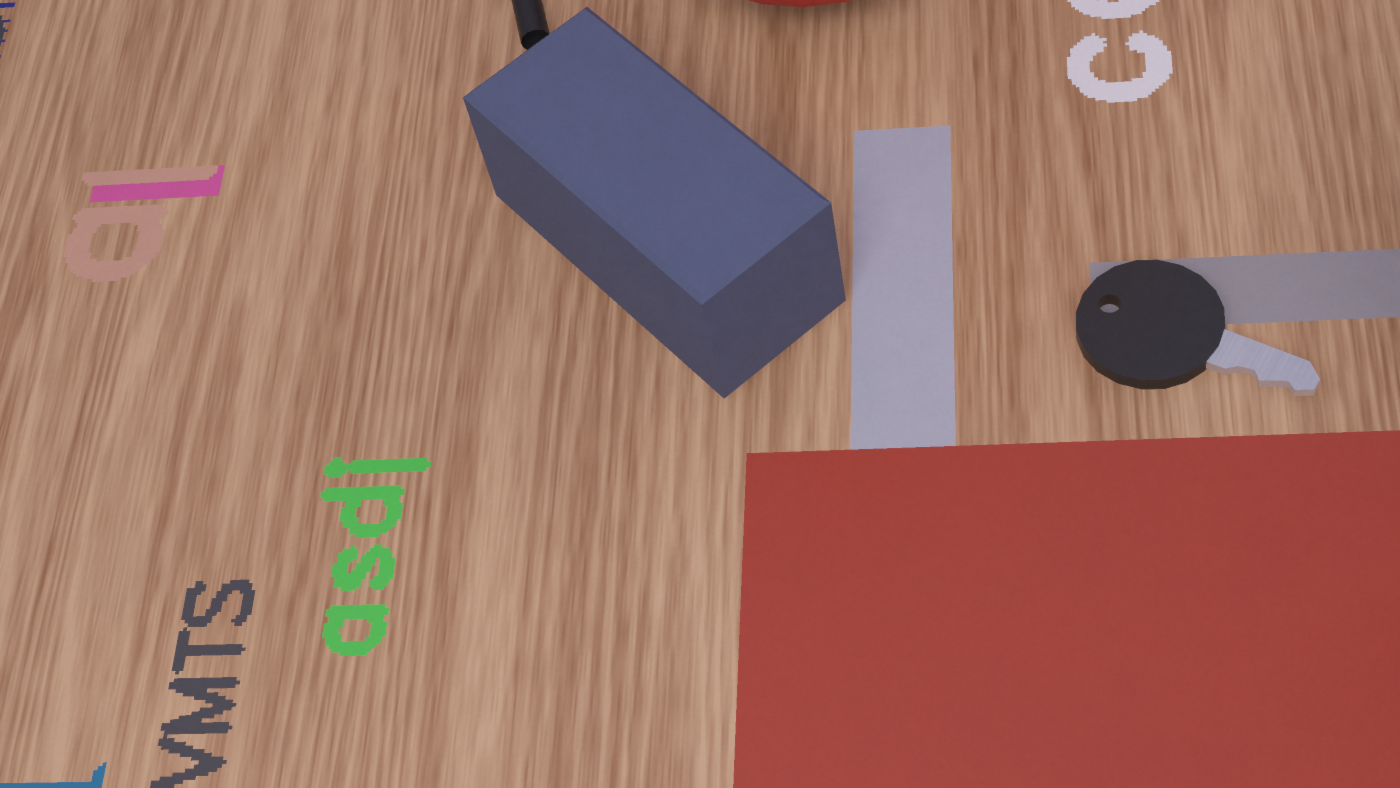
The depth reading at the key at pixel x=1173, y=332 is 41.8 cm.
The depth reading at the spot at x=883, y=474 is 41.4 cm.
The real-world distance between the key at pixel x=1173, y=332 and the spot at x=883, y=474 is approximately 5.8 cm.
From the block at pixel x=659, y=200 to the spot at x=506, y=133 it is 3.4 cm.
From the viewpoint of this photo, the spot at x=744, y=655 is 39.8 cm away.
